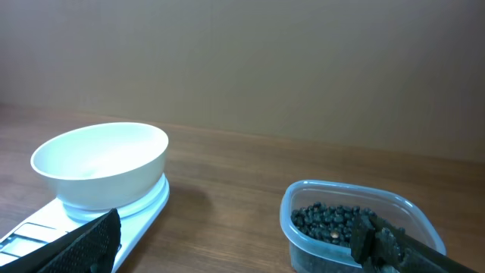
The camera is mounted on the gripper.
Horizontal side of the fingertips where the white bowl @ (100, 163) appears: left
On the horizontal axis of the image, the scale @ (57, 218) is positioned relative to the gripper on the left.
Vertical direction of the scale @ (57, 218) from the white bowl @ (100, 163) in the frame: down
